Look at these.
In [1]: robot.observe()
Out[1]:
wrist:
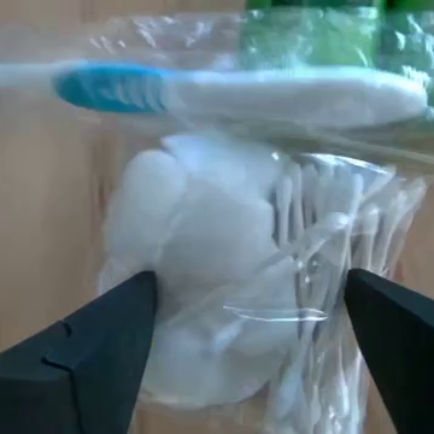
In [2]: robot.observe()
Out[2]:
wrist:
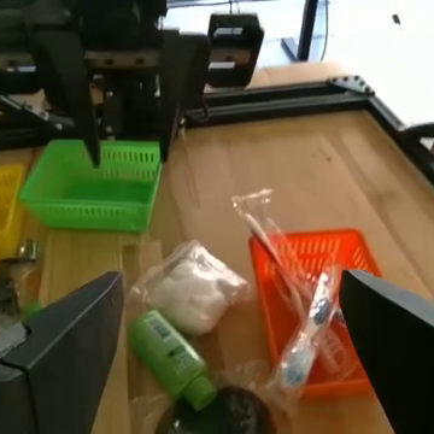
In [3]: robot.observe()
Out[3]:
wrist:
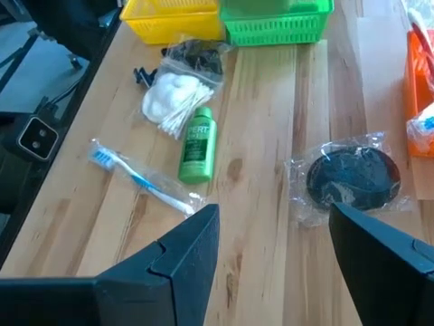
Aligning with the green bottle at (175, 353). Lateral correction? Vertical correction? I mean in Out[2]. Left by 3.3 cm and down by 16.8 cm
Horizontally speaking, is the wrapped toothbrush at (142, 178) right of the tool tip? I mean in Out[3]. No
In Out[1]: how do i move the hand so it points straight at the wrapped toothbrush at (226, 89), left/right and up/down Left by 0.9 cm and up by 5.1 cm
